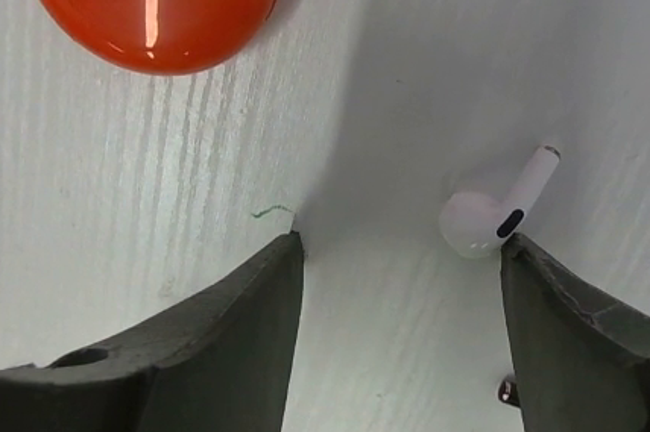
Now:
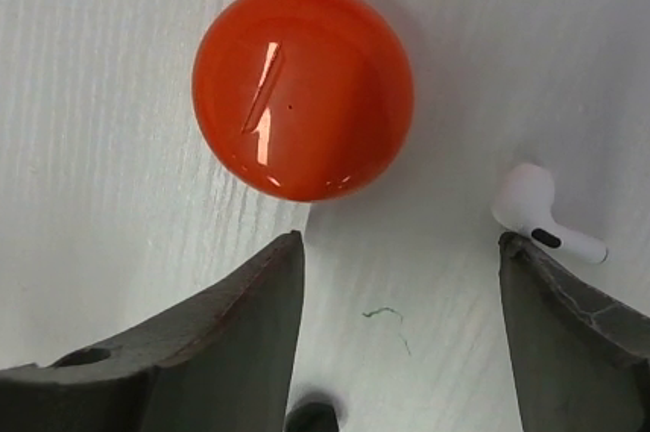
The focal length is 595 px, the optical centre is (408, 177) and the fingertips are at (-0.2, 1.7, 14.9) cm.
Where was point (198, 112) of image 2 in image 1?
out of view
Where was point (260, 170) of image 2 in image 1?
[105, 34]
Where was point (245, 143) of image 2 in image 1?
[83, 0]
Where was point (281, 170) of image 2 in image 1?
[129, 32]
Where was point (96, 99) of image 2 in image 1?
out of view
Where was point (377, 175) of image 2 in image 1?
[241, 46]
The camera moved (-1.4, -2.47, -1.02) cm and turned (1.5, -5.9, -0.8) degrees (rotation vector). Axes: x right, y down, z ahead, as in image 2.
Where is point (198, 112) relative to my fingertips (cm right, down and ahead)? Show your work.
Same point in image 1: out of view, so can't triangulate
Depth by eye ≈ 13.2 cm
Right of the camera = (x − centre x) × depth ÷ focal length = (198 − 408) × 13.2 ÷ 595 = -4.7 cm
Down from the camera = (y − centre y) × depth ÷ focal length = (112 − 177) × 13.2 ÷ 595 = -1.4 cm
From the fingertips = (right, down, depth) − fingertips = (-4.7, -1.4, 13.2) − (-0.2, 1.7, 14.9) = (-4.5, -3.1, -1.7) cm
If I closed now, would that point be between the fingertips? no
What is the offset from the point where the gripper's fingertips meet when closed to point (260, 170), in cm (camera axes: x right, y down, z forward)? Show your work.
Same point in image 1: (105, 34)
Lens distortion: small
With the camera's turn undone = (105, 34) rotated by (-1.5, 5.9, 0.8) degrees = (182, 53)
Disparity in y = 53 − 170 = -117 px
Pixels from centre = 53 − 177 = -124 px
Depth = (focal length × move down − pixels from centre × move ahead) ÷ disparity = (595 × (-2.47) − (-124) × (-1.02)) ÷ (-117) = (-1469.65 − 126.48) ÷ (-117) = -1596.13 ÷ (-117) = 13.6 cm
Right of the camera = (x − centre x) × depth ÷ focal length = (260 − 408) × 13.6 ÷ 595 = -3.4 cm
Down from the camera = (y − centre y) × depth ÷ focal length = (170 − 177) × 13.6 ÷ 595 = -0.2 cm
From the fingertips = (right, down, depth) − fingertips = (-3.4, -0.2, 13.6) − (-0.2, 1.7, 14.9) = (-3.2, -1.9, -1.3) cm
If I closed now, would that point be between the fingertips? no
